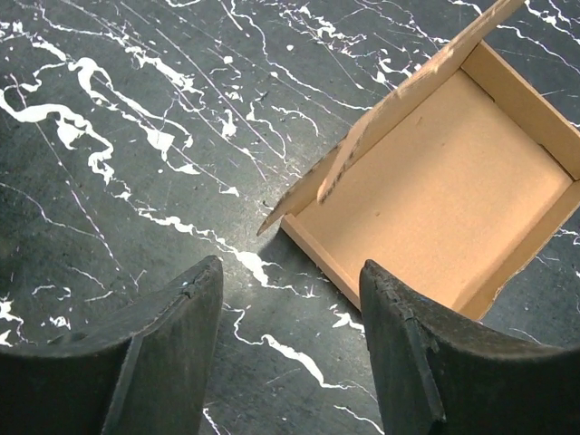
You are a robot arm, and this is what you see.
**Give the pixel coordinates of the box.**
445,181

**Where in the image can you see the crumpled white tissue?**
not in view

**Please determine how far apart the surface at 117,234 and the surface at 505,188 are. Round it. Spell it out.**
twenty-eight centimetres

